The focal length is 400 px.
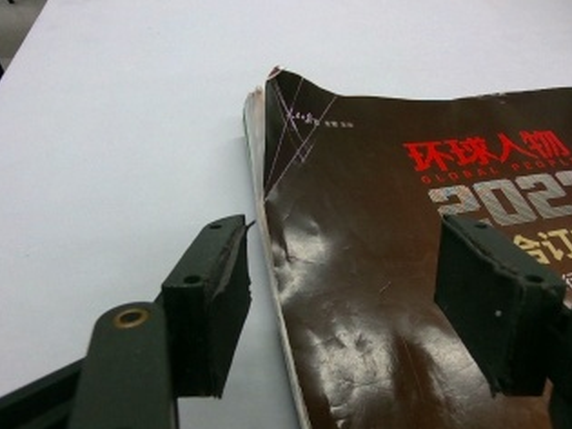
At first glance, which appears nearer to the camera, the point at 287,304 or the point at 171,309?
the point at 171,309

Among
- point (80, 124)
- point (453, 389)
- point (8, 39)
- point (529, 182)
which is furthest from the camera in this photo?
point (8, 39)

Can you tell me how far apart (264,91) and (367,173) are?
0.180 feet

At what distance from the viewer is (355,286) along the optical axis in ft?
0.424

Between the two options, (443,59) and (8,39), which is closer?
(443,59)

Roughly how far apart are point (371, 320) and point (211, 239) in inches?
2.41

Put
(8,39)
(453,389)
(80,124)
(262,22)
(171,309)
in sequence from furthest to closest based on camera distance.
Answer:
(8,39) → (262,22) → (80,124) → (453,389) → (171,309)

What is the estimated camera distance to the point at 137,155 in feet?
0.593

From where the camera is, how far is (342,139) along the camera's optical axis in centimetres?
17.1

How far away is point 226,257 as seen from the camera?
82 mm

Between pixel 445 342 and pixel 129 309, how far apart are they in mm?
92

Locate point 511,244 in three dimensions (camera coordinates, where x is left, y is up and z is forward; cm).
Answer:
(-4.7, -0.6, 7.8)

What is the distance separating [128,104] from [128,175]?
55 mm

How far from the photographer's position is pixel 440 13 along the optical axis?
0.967 feet

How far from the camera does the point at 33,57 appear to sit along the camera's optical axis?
9.44 inches

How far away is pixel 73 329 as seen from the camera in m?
0.125

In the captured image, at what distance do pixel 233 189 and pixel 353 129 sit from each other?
0.060 meters

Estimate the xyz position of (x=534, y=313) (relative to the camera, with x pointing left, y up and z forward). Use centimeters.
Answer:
(-4.3, -1.7, 6.4)

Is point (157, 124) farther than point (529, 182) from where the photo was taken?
Yes

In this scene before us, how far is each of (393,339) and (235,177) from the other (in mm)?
93

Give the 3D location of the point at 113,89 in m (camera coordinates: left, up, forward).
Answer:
(0.092, 0.066, 0.216)

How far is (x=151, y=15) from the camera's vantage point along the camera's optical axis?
0.921 ft

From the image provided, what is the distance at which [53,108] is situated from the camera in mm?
204
